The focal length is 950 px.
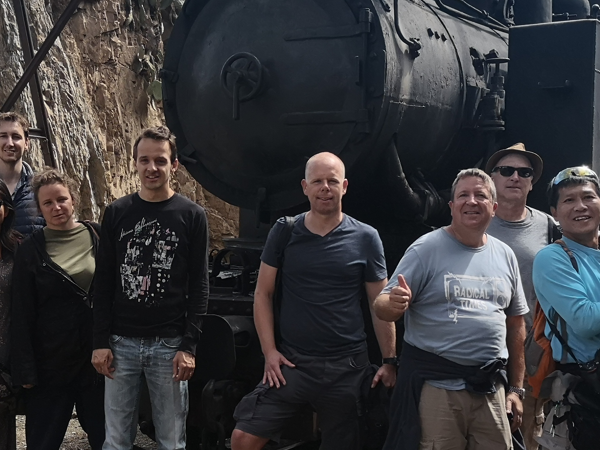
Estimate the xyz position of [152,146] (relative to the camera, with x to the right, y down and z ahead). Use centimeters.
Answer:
(-67, -36, 432)

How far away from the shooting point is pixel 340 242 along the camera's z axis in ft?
13.5

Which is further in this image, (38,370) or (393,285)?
(38,370)

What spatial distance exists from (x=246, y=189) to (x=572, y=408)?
245 cm

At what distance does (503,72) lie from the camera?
6.33 m

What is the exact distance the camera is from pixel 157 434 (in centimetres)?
433

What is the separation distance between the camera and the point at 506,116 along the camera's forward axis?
6.20 meters

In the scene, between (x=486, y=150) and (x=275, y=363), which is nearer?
(x=275, y=363)

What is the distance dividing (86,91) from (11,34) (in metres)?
1.92

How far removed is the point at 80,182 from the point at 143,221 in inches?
463

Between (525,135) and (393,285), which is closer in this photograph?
(393,285)

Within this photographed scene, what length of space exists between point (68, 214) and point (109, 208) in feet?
1.23

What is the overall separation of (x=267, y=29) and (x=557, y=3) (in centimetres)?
436

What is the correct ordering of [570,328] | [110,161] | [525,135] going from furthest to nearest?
[110,161], [525,135], [570,328]

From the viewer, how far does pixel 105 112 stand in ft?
55.4

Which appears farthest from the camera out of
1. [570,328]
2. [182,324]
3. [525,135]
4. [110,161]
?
[110,161]

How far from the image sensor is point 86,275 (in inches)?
180

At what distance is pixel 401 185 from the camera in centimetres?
533

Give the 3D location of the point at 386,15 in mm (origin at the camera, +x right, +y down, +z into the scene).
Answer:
(449, -1105, 5162)

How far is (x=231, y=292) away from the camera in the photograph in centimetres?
507

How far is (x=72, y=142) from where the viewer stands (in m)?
15.9

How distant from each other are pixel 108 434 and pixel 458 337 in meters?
1.66

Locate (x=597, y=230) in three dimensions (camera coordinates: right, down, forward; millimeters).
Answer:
(1162, 25, 3861)
